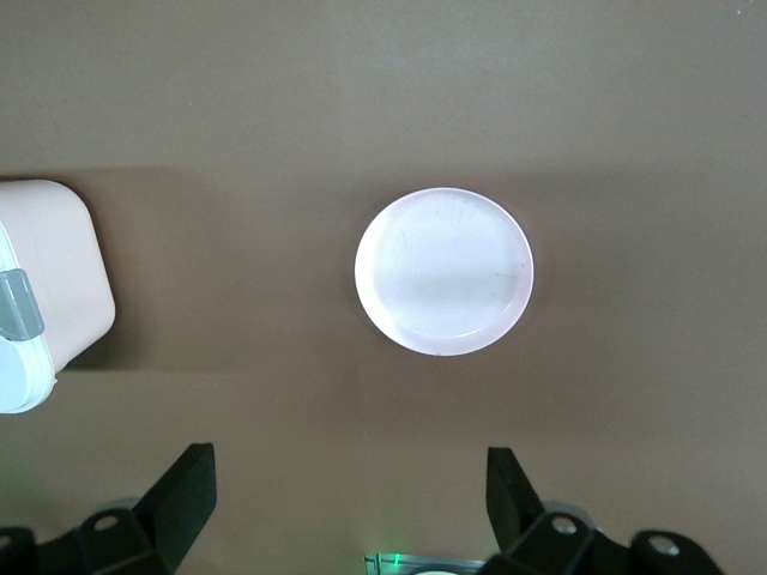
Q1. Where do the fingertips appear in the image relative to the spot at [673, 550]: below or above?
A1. above

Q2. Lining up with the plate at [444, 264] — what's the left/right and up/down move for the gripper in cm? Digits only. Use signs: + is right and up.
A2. 7.5, 4.8

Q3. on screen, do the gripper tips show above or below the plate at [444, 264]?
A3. below

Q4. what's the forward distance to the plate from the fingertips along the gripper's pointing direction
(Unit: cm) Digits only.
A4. 33.7

